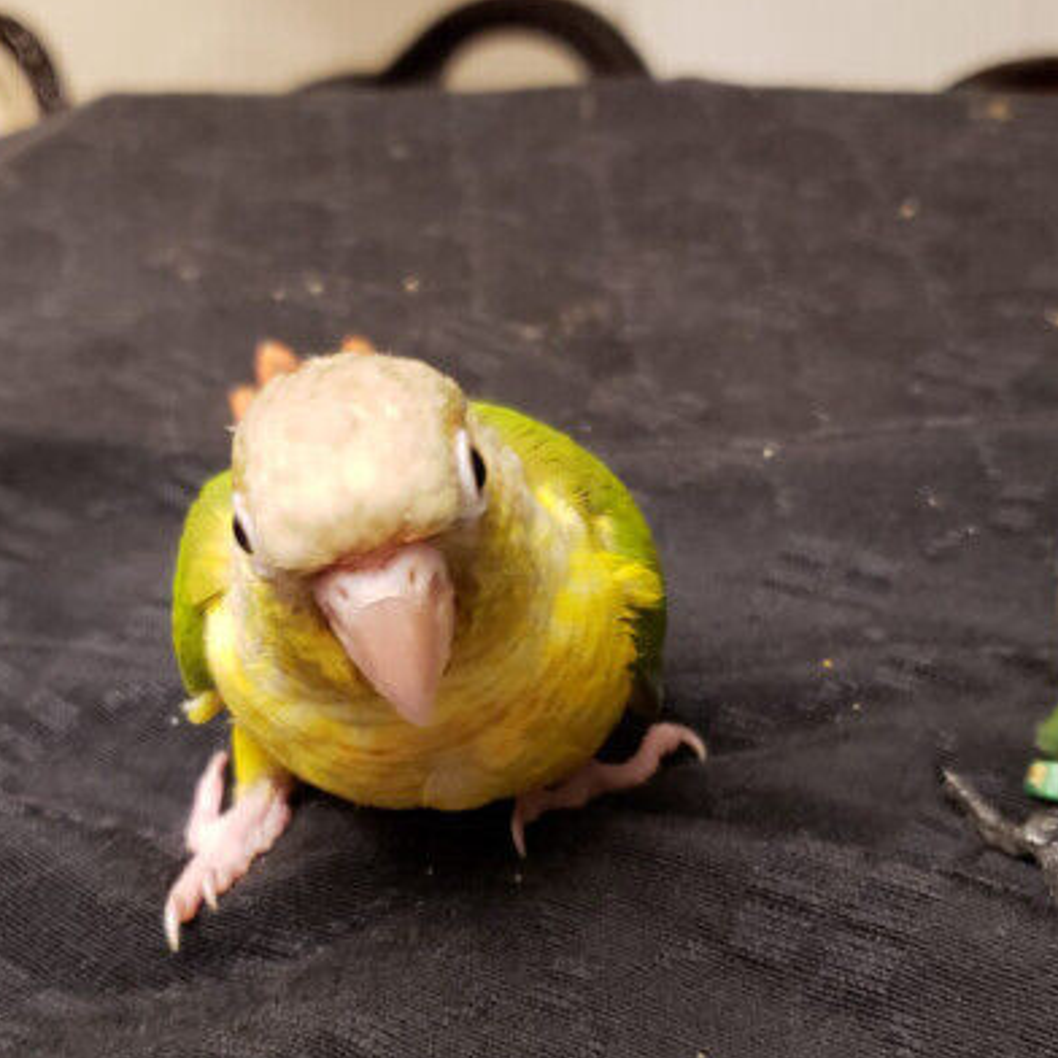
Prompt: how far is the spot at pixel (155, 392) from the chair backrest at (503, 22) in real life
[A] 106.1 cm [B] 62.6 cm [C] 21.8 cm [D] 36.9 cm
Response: B

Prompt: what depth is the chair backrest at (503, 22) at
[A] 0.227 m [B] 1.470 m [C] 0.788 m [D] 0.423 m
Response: B

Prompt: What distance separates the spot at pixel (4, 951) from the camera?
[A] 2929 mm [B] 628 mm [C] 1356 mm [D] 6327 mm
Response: B

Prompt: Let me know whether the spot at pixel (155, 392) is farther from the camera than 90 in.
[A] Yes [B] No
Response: B

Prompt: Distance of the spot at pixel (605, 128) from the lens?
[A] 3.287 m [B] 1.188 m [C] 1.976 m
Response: B

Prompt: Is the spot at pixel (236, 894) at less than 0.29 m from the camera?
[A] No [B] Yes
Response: A

